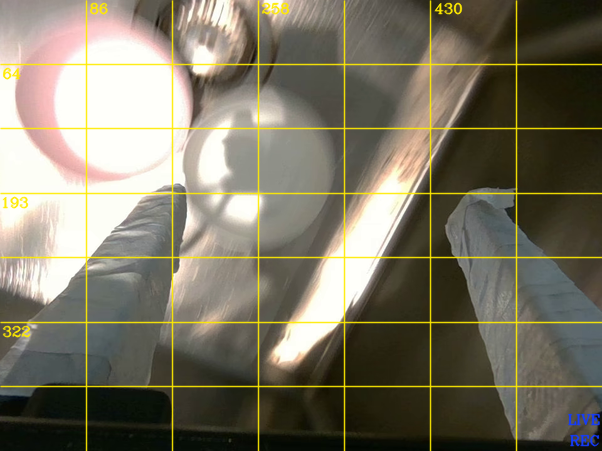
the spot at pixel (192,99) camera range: 35 cm
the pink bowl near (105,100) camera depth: 33 cm
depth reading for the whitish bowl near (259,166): 37 cm
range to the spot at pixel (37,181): 33 cm
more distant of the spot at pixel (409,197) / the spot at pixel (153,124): The spot at pixel (409,197)
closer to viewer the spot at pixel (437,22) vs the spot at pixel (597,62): The spot at pixel (597,62)
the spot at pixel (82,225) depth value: 34 cm
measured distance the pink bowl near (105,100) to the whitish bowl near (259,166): 14 cm
